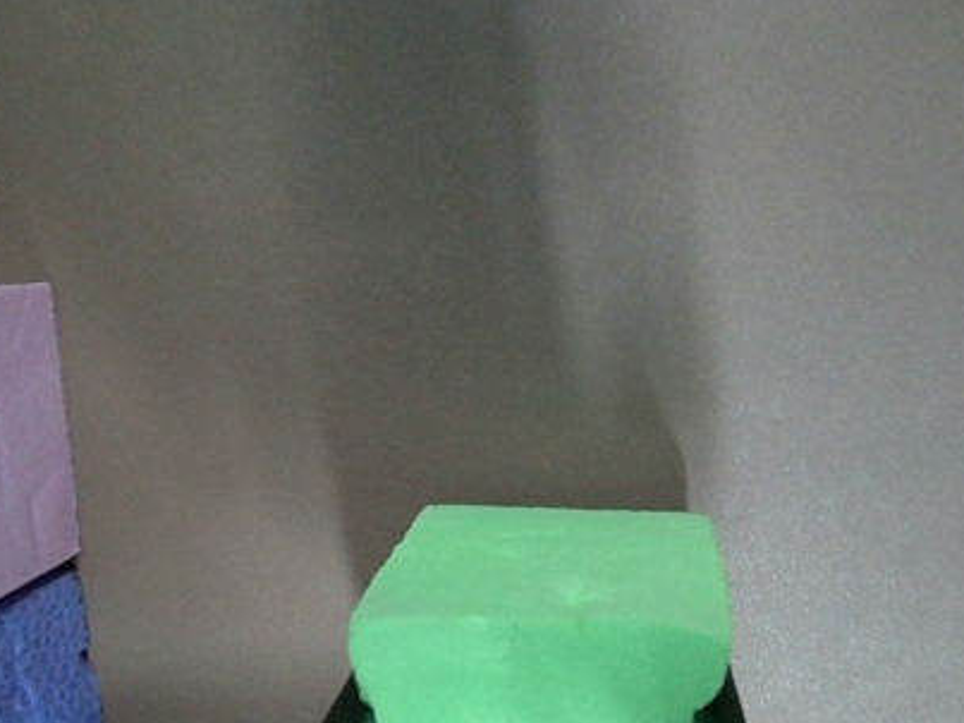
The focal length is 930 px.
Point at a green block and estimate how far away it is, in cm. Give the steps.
Position in the image: (541, 652)
Endpoints: (376, 720), (692, 720)
Apparent size = 692 − 376 = 316 px
Real size ≈ 4.7 cm
Depth = focal length × real size ÷ apparent size = 930 × 4.7 ÷ 316 = 13.8 cm
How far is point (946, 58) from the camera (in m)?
0.197
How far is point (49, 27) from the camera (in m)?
0.194
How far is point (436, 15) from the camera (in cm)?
19.5
